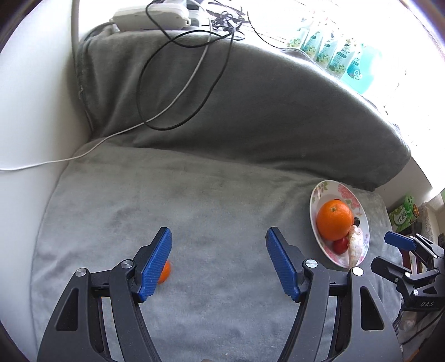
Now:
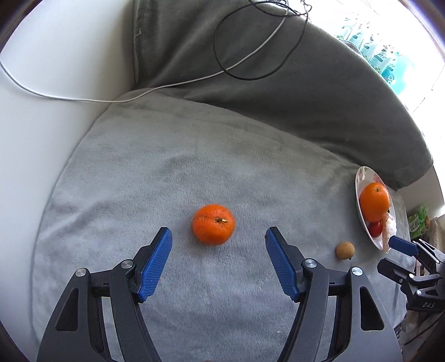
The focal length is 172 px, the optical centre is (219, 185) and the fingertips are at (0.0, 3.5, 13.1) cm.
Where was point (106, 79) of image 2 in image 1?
[62, 138]
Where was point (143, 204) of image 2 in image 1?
[101, 252]
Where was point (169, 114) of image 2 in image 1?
[117, 166]
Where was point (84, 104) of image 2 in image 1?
[47, 165]
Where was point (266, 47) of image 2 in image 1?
[194, 81]
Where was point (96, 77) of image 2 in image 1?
[53, 139]
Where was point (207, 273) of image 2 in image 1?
[154, 306]
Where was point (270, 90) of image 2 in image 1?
[206, 123]
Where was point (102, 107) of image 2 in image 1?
[64, 164]
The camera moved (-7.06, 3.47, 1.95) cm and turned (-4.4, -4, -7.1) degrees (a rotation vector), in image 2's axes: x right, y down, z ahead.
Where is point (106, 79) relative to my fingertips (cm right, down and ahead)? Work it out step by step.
Match in image 1: (62, 138)
Lens distortion: too large to triangulate
Depth by eye ≈ 18.4 cm
Right of the camera ≈ -17.4 cm
Down from the camera ≈ -16.3 cm
From the fingertips = (right, down, depth) - fingertips = (-17.4, -16.3, 18.4) - (0.0, 3.5, 13.1) = (-17.4, -19.8, 5.3) cm
Is that point where the fingertips would close? no
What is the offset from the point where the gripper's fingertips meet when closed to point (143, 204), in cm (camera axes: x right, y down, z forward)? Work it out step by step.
Match in image 1: (101, 252)
Lens distortion: too large to triangulate
Depth by eye ≈ 16.9 cm
Right of the camera ≈ -8.0 cm
Down from the camera ≈ 2.1 cm
From the fingertips = (right, down, depth) - fingertips = (-8.0, 2.1, 16.9) - (0.0, 3.5, 13.1) = (-8.0, -1.4, 3.8) cm
Is that point where the fingertips would close? no
